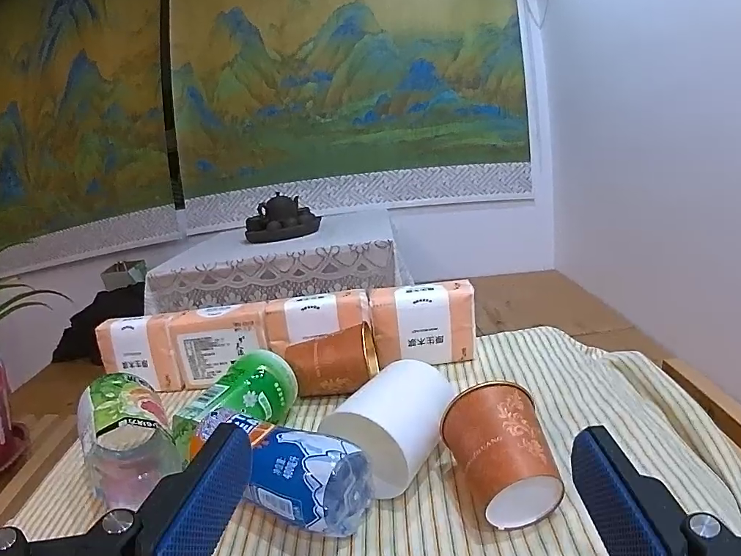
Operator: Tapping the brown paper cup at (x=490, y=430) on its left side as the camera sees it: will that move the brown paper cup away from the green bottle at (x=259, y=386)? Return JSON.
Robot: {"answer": "yes"}
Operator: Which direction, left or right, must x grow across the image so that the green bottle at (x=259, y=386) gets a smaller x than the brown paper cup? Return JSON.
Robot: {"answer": "right"}
